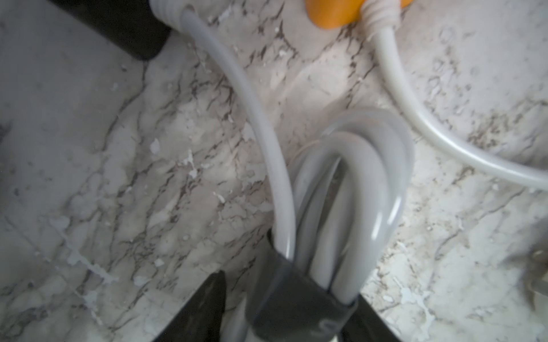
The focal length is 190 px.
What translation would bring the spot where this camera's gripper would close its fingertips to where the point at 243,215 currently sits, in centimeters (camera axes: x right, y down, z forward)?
(-1.6, -3.2, 0.0)

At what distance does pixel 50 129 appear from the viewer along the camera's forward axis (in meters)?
0.09

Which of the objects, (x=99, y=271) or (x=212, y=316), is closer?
(x=212, y=316)

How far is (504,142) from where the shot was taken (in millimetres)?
90

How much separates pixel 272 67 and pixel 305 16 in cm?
2.5

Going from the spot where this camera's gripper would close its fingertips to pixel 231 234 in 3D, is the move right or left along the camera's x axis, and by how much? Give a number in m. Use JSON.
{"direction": "left", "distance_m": 0.023}

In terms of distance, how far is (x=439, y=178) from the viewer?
0.09 metres

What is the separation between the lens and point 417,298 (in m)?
0.10

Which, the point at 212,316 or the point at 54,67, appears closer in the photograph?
the point at 212,316

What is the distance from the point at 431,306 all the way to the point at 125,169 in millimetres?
168

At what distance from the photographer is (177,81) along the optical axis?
0.09 metres

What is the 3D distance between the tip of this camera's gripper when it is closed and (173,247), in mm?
55

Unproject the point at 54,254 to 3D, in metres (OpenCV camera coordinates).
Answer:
(-0.115, 0.039, 0.099)

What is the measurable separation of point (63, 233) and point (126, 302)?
46 mm

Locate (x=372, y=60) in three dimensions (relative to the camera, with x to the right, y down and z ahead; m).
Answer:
(0.043, -0.048, 0.086)

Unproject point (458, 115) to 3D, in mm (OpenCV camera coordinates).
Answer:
(84, -26, 89)

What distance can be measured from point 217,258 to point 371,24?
0.393ft

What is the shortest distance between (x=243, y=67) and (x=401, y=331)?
0.487ft

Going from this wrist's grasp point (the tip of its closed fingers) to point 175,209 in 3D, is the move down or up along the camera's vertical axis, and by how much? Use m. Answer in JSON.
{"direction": "up", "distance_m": 0.034}

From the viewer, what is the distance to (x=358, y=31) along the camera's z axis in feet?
0.28

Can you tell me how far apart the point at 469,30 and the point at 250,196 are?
0.396ft

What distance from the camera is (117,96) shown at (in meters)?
0.09

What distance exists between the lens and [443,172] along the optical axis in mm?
92

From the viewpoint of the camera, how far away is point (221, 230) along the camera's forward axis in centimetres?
9.6
